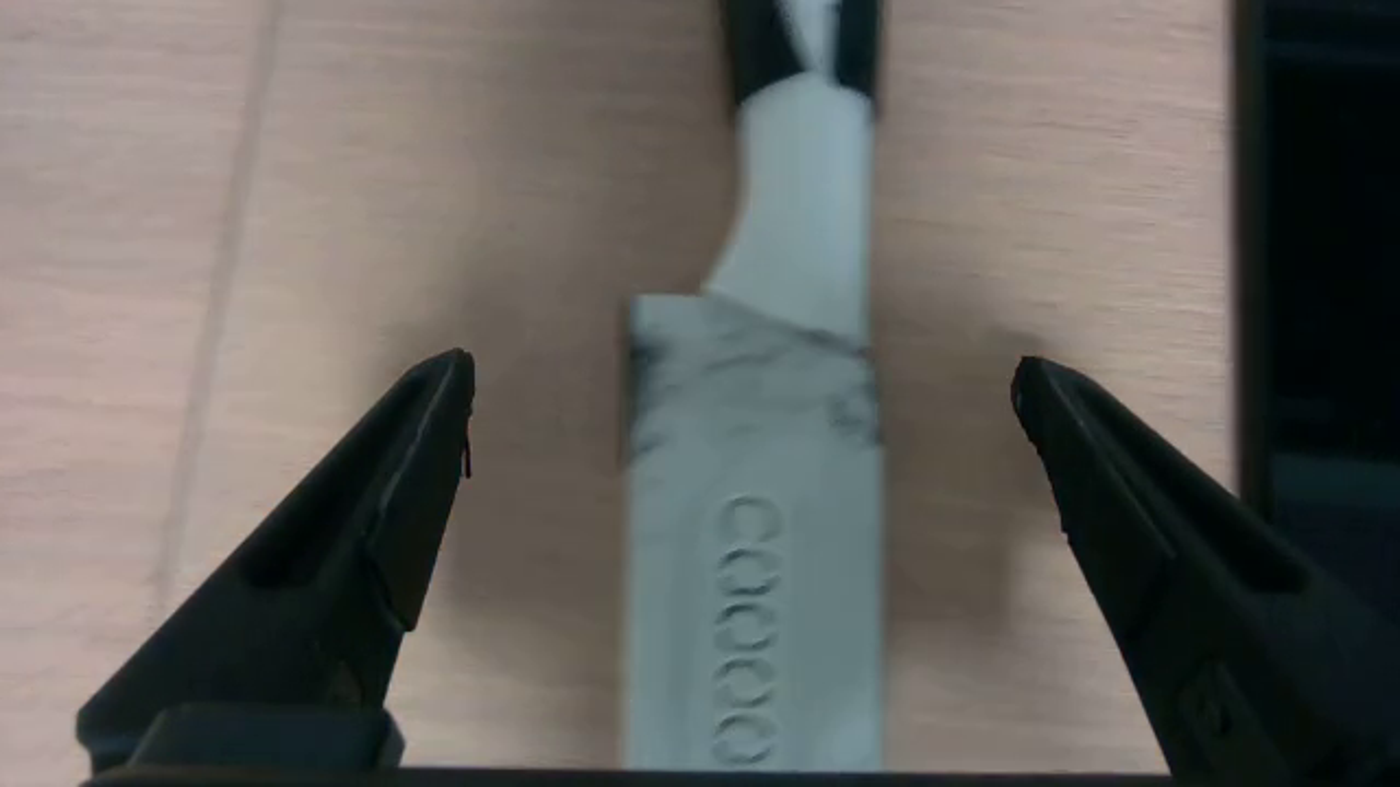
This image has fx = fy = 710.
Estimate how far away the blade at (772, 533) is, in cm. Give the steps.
Actual span ≈ 4.2 cm
Edge pixels: (630, 532), (879, 534)
Apparent span = √((879 - 630)² + (534 - 532)²) = 249 px
Depth = focal length × actual span / apparent span = 710 × 4.2 / 249 = 12.0 cm
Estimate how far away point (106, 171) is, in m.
0.147
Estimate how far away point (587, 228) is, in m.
0.143
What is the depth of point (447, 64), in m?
0.150
